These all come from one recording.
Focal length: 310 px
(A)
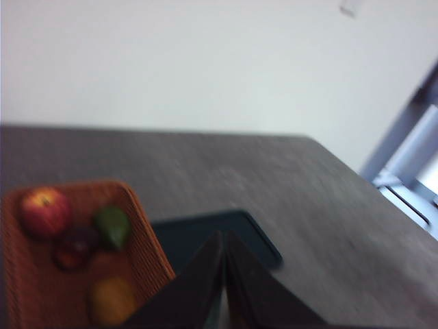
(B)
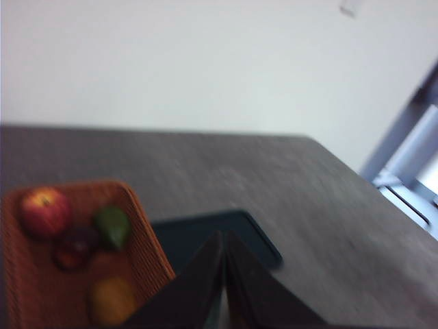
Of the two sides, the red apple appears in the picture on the left.
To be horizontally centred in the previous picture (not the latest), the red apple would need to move right.
